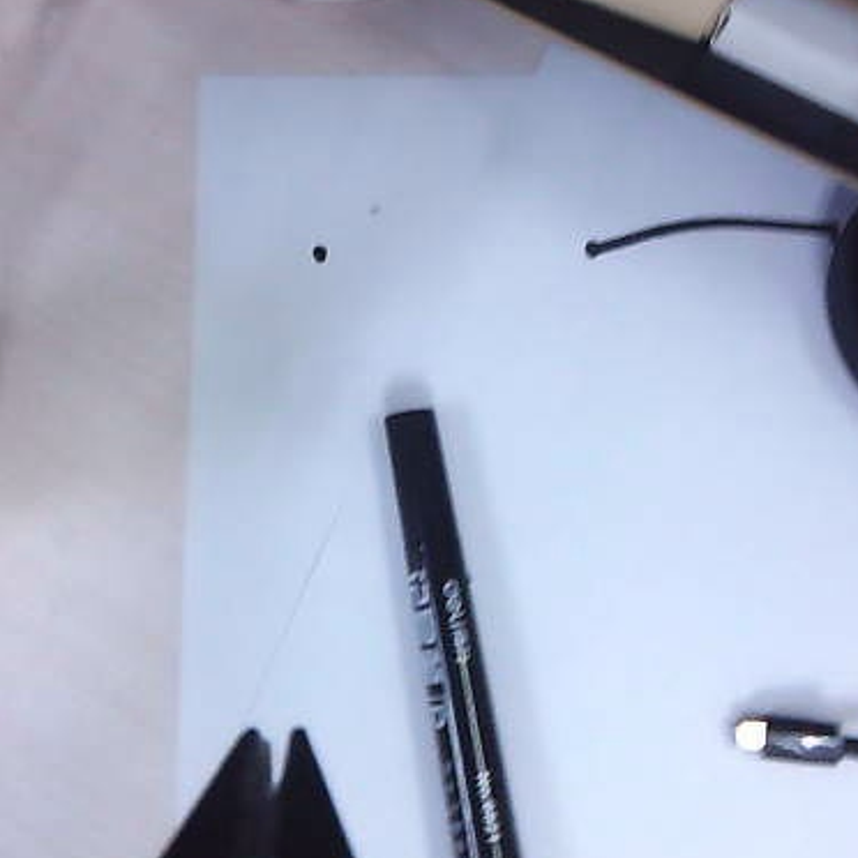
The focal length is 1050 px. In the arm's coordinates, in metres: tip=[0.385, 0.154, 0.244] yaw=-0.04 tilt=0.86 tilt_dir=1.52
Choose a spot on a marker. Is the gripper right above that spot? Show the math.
Marker: at (483, 829)
Going straight down, the gripper lands at: (342, 698)
Gap right in the image ~ 0.038 m
Gap up in the image ~ -0.030 m
Image right, in the arm's axes = (cos(yaw), sin(yaw)) = (cos(-0.04), sin(-0.04)) = (0.999, -0.040)
Image up, in the arm's axes = (-sin(yaw), cos(yaw)) = (0.040, 0.999)
Move = gap right * image right + gap up * image up = 0.038 * (0.999, -0.040) + (-0.030) * (0.040, 0.999) = (0.037, -0.031) m
Goal = tip + move = (0.385, 0.154) + (0.037, -0.031) = (0.422, 0.123) m
Length of the move = sqrt(0.037**2 + (-0.031)**2) = 0.048 m
Lined up (within 0.02 m)? 0.048 >= 0.02, so no
